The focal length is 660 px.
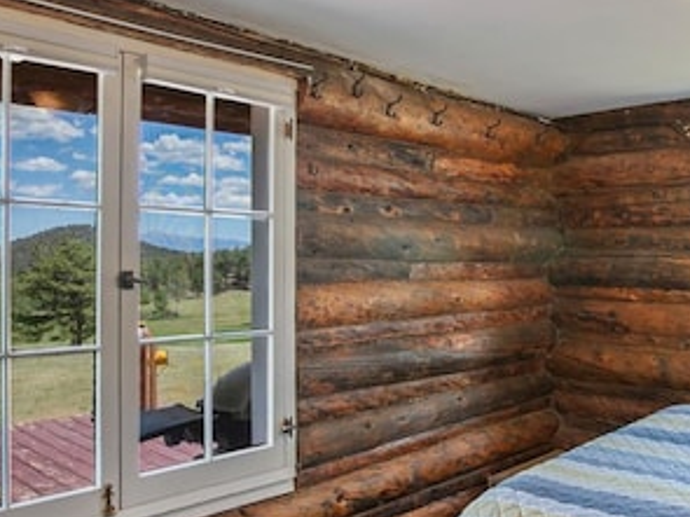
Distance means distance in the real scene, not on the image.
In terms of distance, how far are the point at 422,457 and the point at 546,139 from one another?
197 centimetres

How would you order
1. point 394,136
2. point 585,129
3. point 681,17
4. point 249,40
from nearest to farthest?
point 681,17 → point 249,40 → point 394,136 → point 585,129

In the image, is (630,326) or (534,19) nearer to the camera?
(534,19)

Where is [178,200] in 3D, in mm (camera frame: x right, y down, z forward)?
(-534, -201, 2473)

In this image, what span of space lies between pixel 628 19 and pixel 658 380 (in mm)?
2055

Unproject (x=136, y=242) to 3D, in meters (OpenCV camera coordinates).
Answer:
(-0.63, -0.05, 2.36)

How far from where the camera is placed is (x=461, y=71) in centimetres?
300

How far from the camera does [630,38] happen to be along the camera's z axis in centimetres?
243

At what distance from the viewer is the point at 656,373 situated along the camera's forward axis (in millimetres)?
3383

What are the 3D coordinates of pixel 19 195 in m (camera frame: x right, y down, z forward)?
(-0.89, -0.18, 2.19)

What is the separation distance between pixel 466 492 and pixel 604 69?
2.22 meters

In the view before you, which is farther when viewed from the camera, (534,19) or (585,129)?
(585,129)

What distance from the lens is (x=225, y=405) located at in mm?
2605

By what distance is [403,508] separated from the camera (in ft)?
10.1

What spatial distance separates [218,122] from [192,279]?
1.90 feet

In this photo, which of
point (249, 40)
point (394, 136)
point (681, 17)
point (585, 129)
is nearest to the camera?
point (681, 17)

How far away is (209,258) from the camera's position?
8.34 feet

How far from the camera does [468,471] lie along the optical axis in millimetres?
3390

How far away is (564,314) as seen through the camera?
387 centimetres

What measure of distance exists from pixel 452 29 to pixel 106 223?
1.36 meters

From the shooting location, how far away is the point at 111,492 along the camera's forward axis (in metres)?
2.28

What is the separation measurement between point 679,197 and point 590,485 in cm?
193
